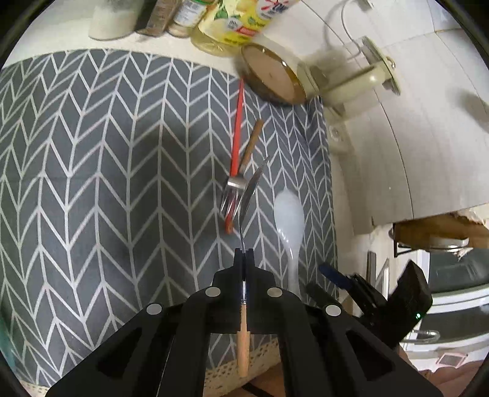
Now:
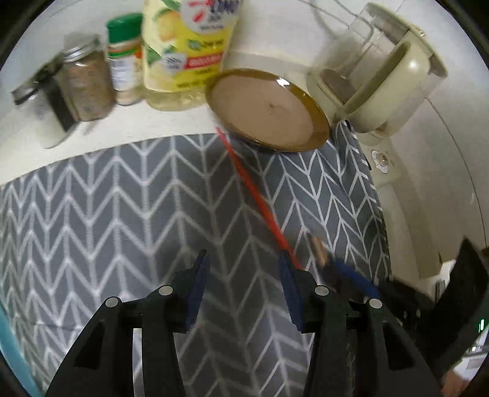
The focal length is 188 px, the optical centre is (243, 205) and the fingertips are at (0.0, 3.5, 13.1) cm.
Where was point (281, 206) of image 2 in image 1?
[268, 131]
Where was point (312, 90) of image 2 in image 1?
[300, 74]
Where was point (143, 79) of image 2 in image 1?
[200, 24]
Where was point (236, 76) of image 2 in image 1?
[257, 49]
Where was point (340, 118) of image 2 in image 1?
[314, 95]
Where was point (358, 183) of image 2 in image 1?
[317, 135]
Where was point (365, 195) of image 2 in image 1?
[321, 144]
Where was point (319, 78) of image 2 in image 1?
[308, 69]
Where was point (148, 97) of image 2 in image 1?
[194, 38]
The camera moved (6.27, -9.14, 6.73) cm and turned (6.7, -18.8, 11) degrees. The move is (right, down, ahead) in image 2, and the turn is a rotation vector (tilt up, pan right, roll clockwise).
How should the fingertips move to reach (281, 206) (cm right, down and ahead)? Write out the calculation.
In image 1: (268, 131)
Lens distortion: too large to triangulate
Estimated depth ≈ 17.6 cm
Right of the camera = (x − centre x) × depth / focal length = (281 − 243) × 17.6 / 188 = 3.6 cm
Down from the camera = (y − centre y) × depth / focal length = (206 − 205) × 17.6 / 188 = 0.1 cm
Offset = (right, down, depth) − fingertips = (3.6, 0.1, 17.6) − (0.0, 3.5, 13.1) = (3.6, -3.4, 4.5) cm
Is that point where the fingertips would close? no
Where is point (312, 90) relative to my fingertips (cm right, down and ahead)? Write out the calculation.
In image 1: (300, 74)
Lens distortion: too large to triangulate
Estimated depth ≈ 21.0 cm
Right of the camera ≈ 9.5 cm
Down from the camera ≈ -15.9 cm
Offset = (right, down, depth) − fingertips = (9.5, -15.9, 21.0) − (0.0, 3.5, 13.1) = (9.5, -19.4, 7.9) cm
Is that point where the fingertips would close? no
